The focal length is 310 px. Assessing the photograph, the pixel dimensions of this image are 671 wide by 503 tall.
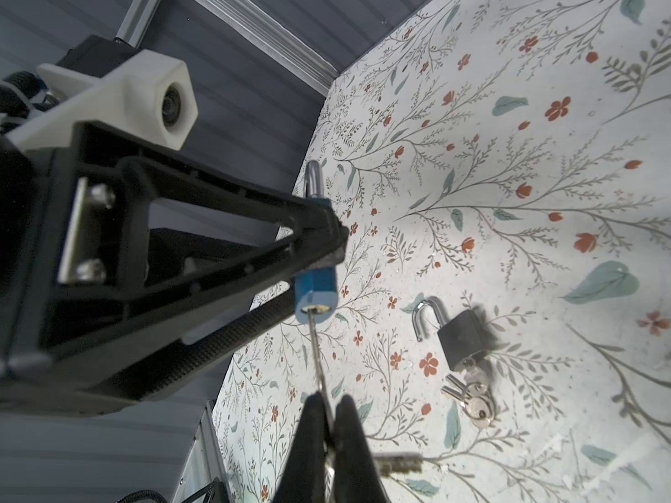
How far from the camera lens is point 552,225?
0.200 m

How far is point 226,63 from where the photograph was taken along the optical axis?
2.043ft

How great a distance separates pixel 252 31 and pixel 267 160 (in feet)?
0.825

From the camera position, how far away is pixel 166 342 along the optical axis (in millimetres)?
82

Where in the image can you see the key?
[316,354]

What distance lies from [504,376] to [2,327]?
22.6 cm

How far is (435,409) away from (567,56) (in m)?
0.265

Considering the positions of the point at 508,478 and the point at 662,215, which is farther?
the point at 508,478

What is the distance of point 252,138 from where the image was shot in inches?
26.03

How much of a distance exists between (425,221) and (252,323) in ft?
0.711

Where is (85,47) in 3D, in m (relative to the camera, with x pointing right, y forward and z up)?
(-0.113, 0.134, 0.087)

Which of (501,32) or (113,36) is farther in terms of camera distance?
(113,36)

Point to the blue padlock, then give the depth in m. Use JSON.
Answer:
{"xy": [315, 289], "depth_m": 0.101}

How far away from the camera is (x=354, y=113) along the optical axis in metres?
0.520

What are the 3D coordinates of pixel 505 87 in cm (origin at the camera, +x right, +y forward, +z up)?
(14.9, 26.7, 13.5)

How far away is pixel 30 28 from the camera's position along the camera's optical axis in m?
0.474

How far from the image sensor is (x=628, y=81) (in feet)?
0.620

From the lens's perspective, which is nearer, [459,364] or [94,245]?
[94,245]

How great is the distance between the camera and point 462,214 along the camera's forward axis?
0.263m
